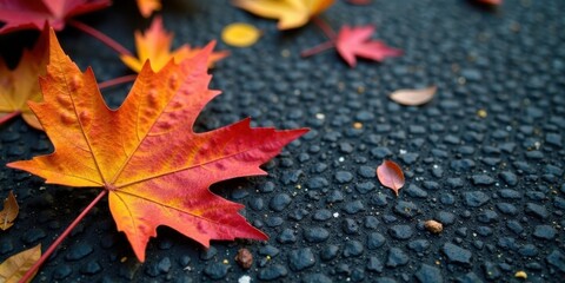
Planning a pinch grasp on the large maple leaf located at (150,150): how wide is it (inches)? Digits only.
3.8
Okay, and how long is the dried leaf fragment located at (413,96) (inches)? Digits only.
0.8
